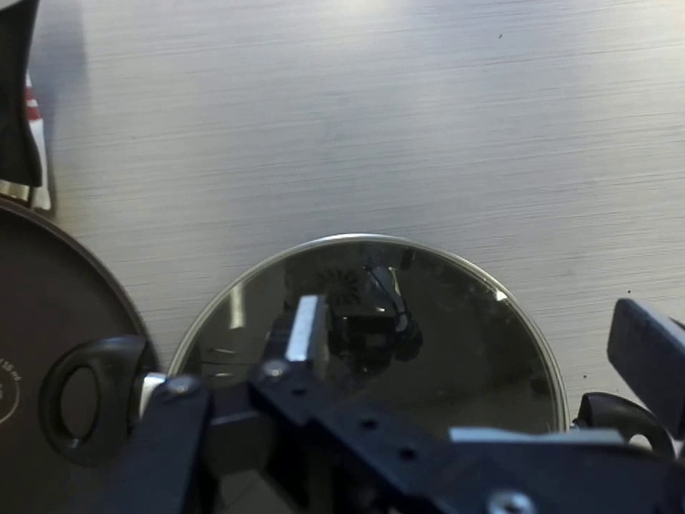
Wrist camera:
**Tell me the distance from the viewpoint to point 222,430. Give it in metres.**
Somewhere near 0.108 m.

**Quick one: depth of point 539,75? Give it in metres.**
Roughly 0.428 m from the viewpoint.

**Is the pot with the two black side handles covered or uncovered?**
Covered with a lid

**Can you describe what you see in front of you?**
I see a round pot with a glass lid and black handles on a pale, silvery surface with fine streaks. To its left is part of a dark round pan, with a black object and something white with red stripes above it. My dark gripper reaches in over the pot from the bottom of the view.

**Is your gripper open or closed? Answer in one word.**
Open

**Which has more distance from the camera: point 516,454 or the lid located at 466,315?**
The lid located at 466,315, it's more distant.

